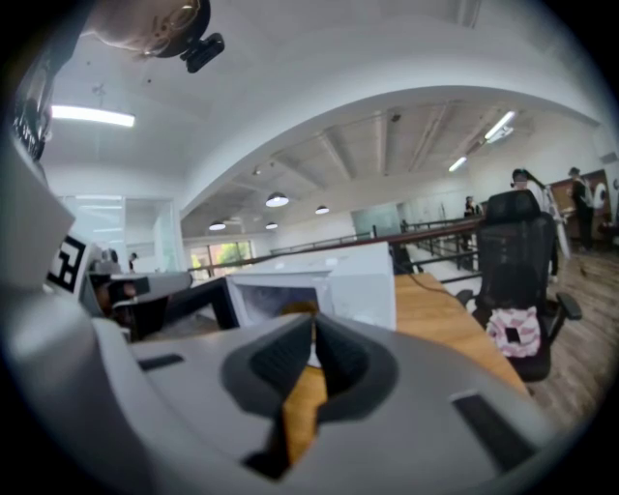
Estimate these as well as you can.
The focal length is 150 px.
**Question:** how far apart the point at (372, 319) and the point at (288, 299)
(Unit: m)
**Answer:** 0.46

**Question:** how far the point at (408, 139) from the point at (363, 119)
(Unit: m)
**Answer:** 1.69

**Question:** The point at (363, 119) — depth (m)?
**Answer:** 2.75

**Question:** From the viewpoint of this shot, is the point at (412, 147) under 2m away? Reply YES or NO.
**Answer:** NO

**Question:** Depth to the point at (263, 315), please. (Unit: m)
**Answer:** 0.45

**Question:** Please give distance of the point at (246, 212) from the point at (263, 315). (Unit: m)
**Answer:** 5.94

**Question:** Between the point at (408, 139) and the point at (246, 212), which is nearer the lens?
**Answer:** point at (408, 139)

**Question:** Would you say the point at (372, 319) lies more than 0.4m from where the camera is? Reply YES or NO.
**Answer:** NO

